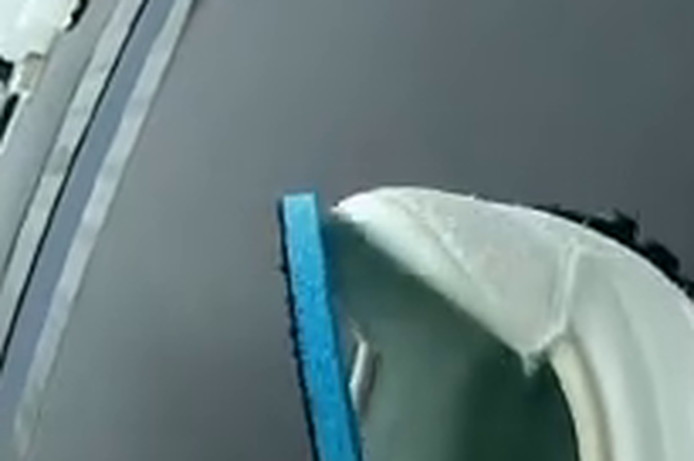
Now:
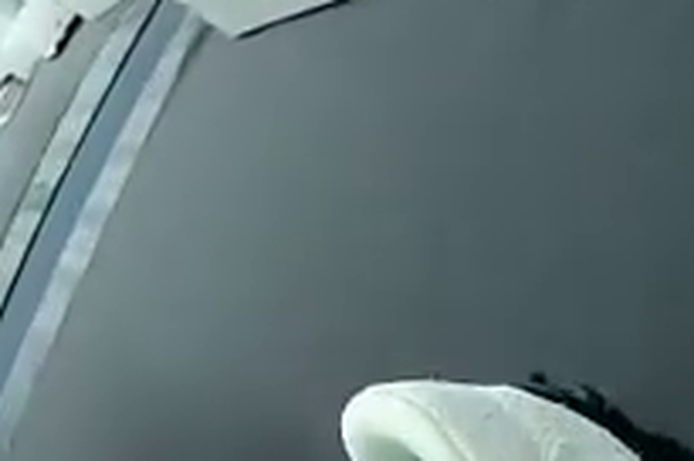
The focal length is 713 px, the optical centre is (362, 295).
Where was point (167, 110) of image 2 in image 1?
[180, 52]
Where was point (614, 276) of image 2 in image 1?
[643, 137]
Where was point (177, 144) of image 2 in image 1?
[191, 82]
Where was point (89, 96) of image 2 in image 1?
[105, 56]
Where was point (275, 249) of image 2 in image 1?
[290, 164]
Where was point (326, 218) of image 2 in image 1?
[340, 125]
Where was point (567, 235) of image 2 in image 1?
[589, 103]
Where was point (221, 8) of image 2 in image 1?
out of view
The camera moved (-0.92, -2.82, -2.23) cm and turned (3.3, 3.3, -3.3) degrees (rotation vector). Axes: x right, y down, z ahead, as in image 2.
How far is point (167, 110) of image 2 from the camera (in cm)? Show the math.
In image 1: (180, 52)
Lens distortion: too large to triangulate
Estimated depth ≈ 72.6 cm
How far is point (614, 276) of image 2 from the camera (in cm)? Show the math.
In image 1: (643, 137)
Lens distortion: too large to triangulate
Estimated depth ≈ 25.5 cm
